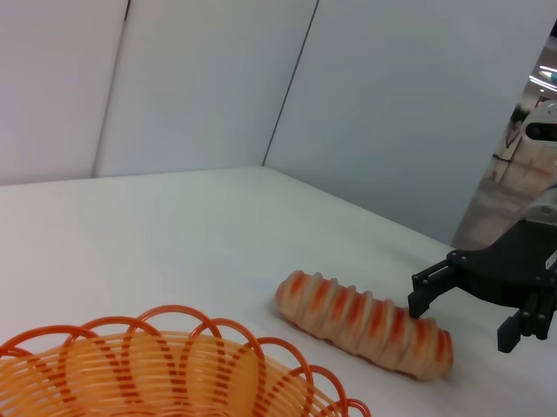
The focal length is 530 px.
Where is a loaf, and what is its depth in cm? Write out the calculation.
Location: (366, 326)
Endpoints: (279, 286), (452, 363)
Size in the image = √((452 − 279)² + (363 − 286)²) = 189 px
Real size ≈ 15.1 cm
Depth = focal length × real size / size in the image = 530 × 15.1 / 189 = 42.3 cm
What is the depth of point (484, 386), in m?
0.471
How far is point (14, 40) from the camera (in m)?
0.458
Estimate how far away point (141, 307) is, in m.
0.404
